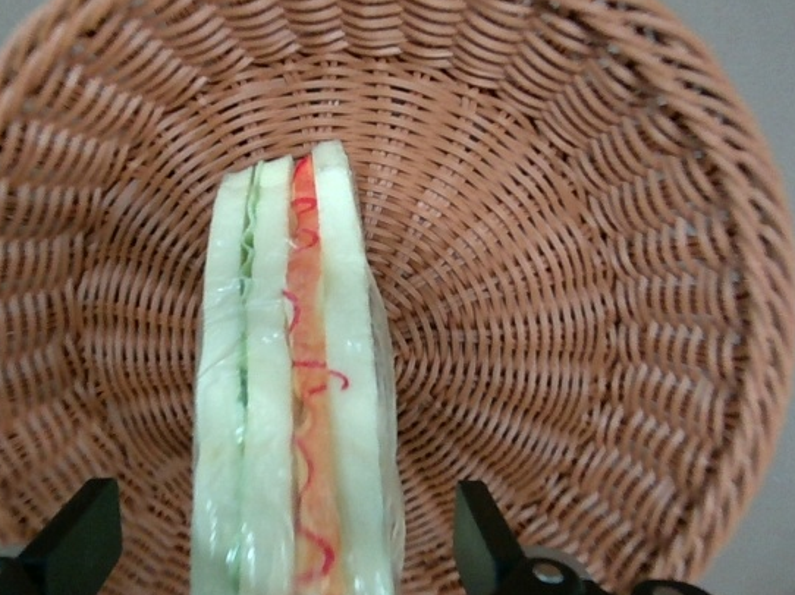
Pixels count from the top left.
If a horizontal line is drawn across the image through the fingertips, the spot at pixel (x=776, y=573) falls below it.
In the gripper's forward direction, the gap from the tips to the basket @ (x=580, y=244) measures 0.065 meters.
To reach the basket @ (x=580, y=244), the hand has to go right.
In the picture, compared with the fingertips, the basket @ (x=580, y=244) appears higher.
